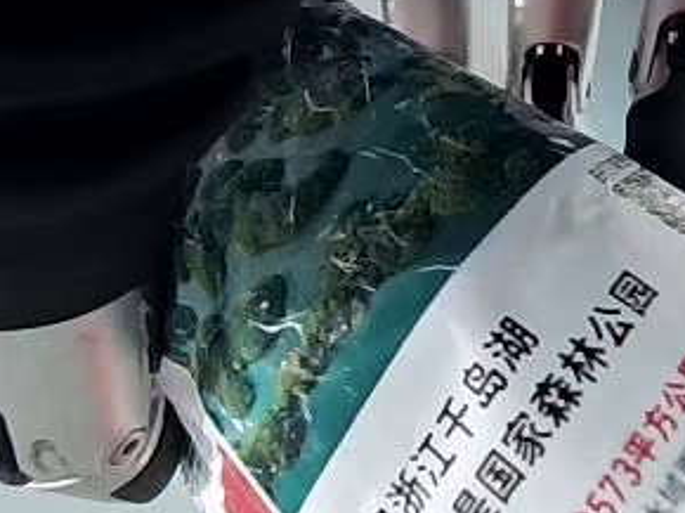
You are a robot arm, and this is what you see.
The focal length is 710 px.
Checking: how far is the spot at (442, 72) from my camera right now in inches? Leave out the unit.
3.4
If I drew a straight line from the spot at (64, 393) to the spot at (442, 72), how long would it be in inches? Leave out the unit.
2.2
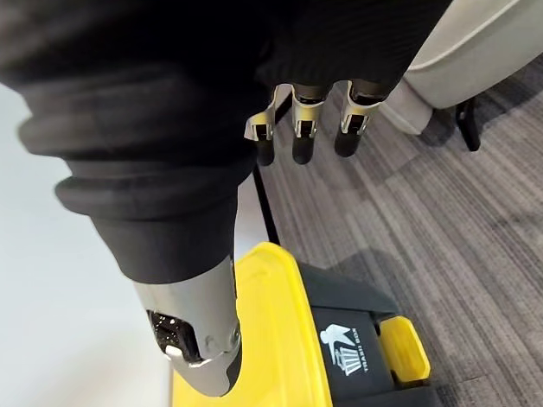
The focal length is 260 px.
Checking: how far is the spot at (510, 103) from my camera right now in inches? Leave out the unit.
22.7
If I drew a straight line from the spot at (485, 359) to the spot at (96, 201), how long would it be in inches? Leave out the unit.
25.7
